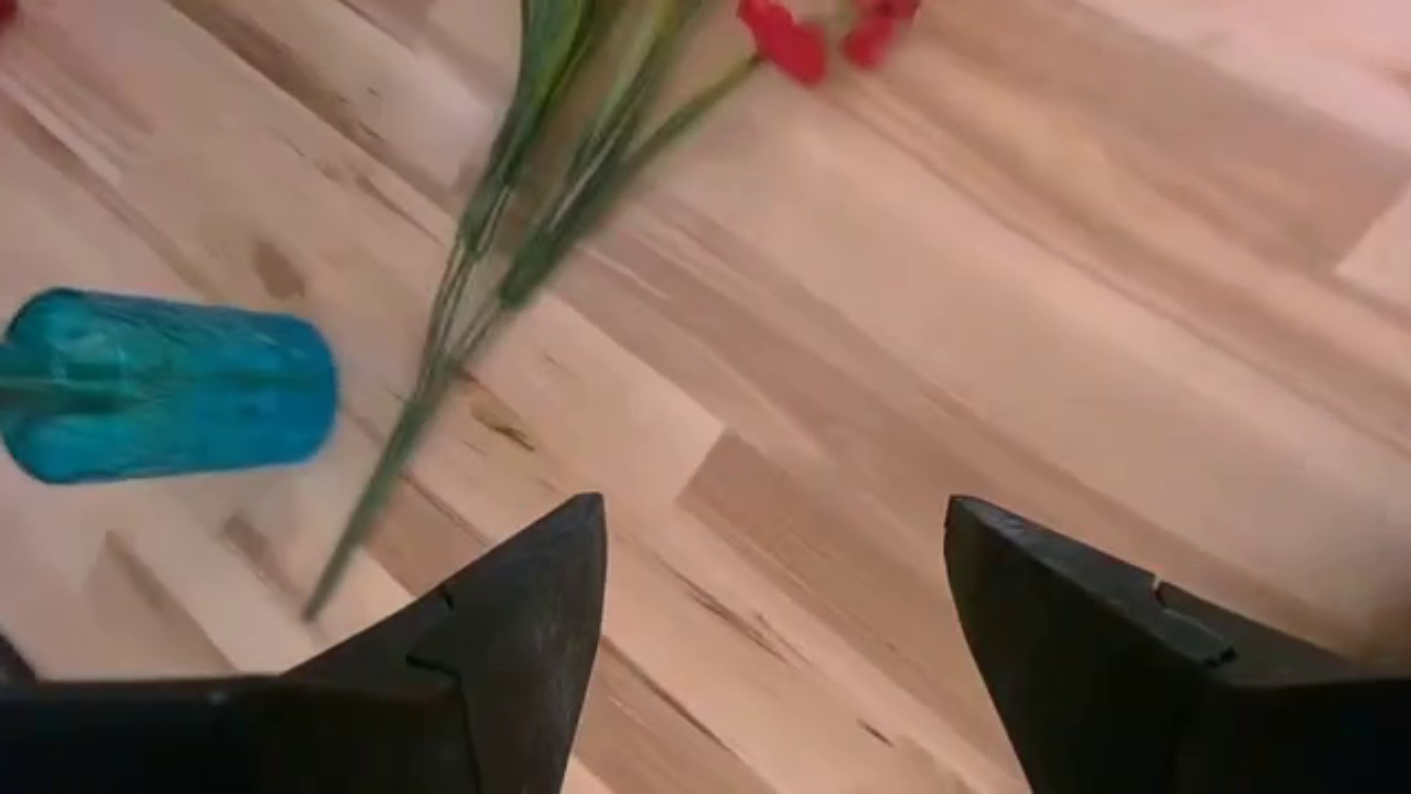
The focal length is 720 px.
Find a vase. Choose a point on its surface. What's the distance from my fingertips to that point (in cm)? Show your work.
Where the fingertips would meet: at (788, 519), depth ≈ 10.9 cm
Vase: at (166, 384), depth ≈ 23.3 cm
Ahead = object depth - fingertip depth = 23.3 - 10.9 = 12.4 cm
Right of the fingertips ≈ -19.3 cm
Down from the fingertips ≈ -2.3 cm
Distance = √(ahead² + right² + down²) = √(12.4² + (-19.3)² + (-2.3)²) = 23.1 cm
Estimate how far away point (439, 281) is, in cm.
27.7
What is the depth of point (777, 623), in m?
0.234
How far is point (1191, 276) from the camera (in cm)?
19.5
